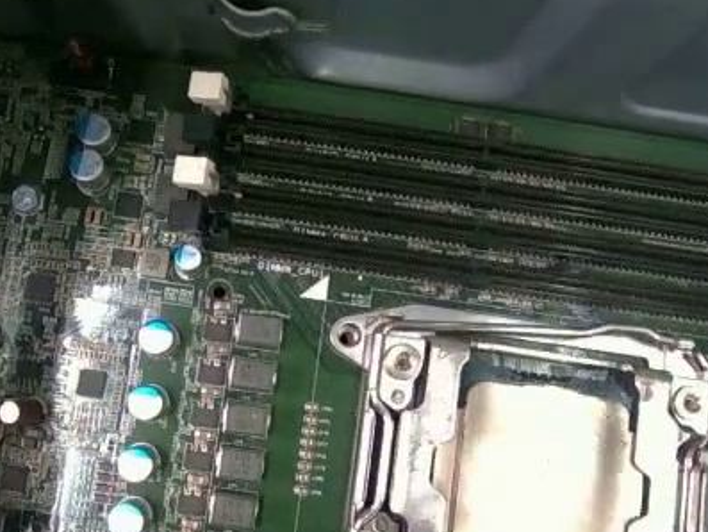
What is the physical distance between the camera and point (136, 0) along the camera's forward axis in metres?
0.158

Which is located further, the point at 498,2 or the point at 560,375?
the point at 560,375

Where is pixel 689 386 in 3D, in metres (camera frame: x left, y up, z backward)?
(-0.080, -0.029, -0.176)

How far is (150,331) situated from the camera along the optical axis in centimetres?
15.8

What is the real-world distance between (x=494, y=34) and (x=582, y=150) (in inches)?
1.63

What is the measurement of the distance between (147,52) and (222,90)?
0.108 feet

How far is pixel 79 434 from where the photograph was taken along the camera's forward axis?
0.522 feet

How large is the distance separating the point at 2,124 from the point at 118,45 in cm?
3.5

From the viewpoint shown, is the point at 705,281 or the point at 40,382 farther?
the point at 705,281

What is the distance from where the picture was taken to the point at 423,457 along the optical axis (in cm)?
16.4

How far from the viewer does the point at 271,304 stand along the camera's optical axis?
172 mm

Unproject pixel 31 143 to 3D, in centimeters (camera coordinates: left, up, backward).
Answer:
(8.1, 3.1, -17.1)

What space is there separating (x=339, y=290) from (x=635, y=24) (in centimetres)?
8.5

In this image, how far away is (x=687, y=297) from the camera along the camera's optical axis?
18.5 cm

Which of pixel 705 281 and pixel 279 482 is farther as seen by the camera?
pixel 705 281

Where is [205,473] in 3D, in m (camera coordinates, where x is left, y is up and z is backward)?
(0.035, -0.049, -0.162)

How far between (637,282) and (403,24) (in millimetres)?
86

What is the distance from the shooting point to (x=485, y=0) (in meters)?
0.154

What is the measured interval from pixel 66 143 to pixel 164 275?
43mm

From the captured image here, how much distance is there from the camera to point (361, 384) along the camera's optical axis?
0.560ft

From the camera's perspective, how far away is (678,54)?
0.532 feet
